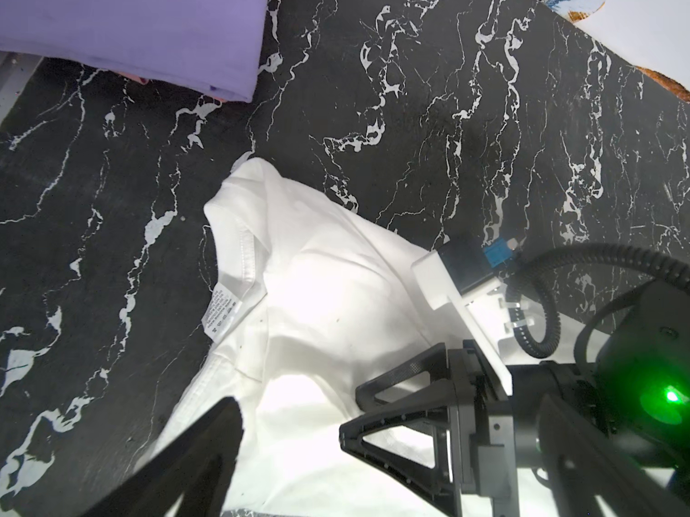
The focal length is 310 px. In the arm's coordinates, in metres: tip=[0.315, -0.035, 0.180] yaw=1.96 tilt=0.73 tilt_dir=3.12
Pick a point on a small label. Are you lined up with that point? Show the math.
Small label: pixel (222, 304)
Where the gripper would land if it went straight down: (324, 345)
Offset right in the image ≈ -0.073 m
Offset up in the image ≈ 0.031 m
Image right, in the arm's axes = (cos(yaw), sin(yaw)) = (cos(1.96), sin(1.96)) = (-0.379, 0.925)
Image up, in the arm's axes = (-sin(yaw), cos(yaw)) = (-0.925, -0.379)
Move = offset right × image right + offset up × image up = -0.073 × (-0.379, 0.925) + 0.031 × (-0.925, -0.379) = (-0.001, -0.079) m
Goal = tip + move = (0.315, -0.035) + (-0.001, -0.079) = (0.314, -0.114) m
Distance to move = √((-0.001)² + (-0.079)²) = 0.079 m
Lined up (within 0.02 m)? 0.079 ≥ 0.02, so no
